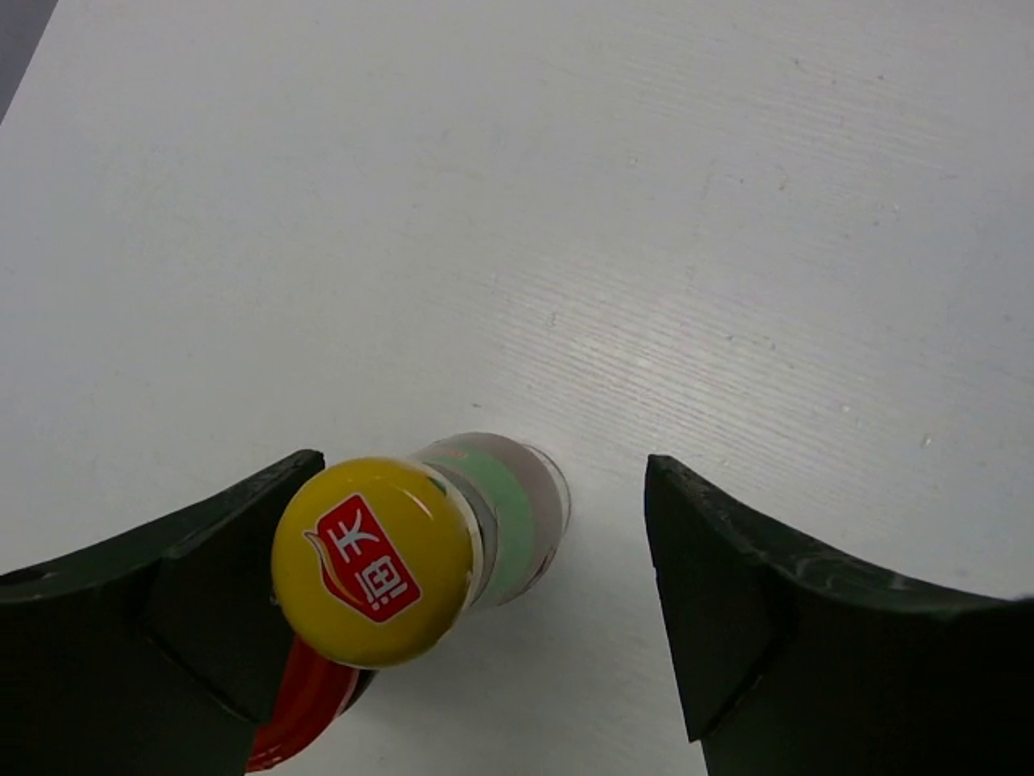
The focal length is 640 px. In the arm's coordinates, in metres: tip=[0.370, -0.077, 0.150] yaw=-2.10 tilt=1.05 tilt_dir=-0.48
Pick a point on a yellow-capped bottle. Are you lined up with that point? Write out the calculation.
Yellow-capped bottle: at (390, 545)
Going straight down, the gripper lands at: (482, 465)
Error right in the image ≈ -0.008 m
Error up in the image ≈ -0.014 m
Image right, in the arm's axes = (cos(yaw), sin(yaw)) = (cos(-2.10), sin(-2.10)) = (-0.505, -0.863)
Image up, in the arm's axes = (-sin(yaw), cos(yaw)) = (0.863, -0.505)
Move = error right * image right + error up * image up = -0.008 * (-0.505, -0.863) + (-0.014) * (0.863, -0.505) = (-0.008, 0.014) m
Target = tip + move = (0.370, -0.077) + (-0.008, 0.014) = (0.362, -0.063) m
Length of the move = sqrt((-0.008)^2 + 0.014^2) = 0.016 m
Lined up (within 0.02 m)? 0.016 < 0.02, so yes
